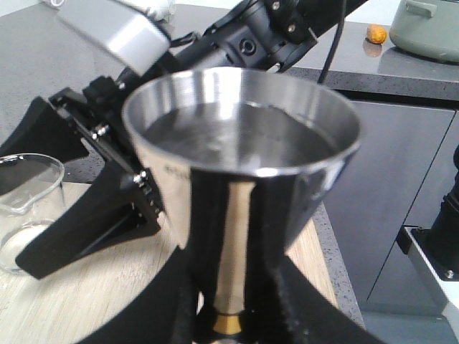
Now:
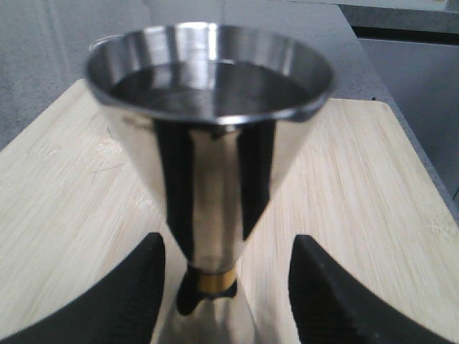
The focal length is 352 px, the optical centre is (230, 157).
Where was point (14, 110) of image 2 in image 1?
out of view
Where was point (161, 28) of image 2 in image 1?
moved
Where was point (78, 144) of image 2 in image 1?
out of view
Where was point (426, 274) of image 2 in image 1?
out of view
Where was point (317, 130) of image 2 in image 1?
hidden
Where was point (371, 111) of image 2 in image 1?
hidden
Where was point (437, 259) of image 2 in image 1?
out of view
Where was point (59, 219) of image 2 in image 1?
out of view
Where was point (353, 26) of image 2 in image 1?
hidden
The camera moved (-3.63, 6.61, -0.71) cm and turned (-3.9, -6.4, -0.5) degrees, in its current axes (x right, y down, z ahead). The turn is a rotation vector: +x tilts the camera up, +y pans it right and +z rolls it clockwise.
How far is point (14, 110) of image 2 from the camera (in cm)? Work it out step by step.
Same point in image 1: out of view, so can't triangulate
Estimated depth ≈ 30.6 cm
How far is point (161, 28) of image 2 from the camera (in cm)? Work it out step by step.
Same point in image 1: it moved, so can't triangulate
Estimated depth ≈ 8.4 cm
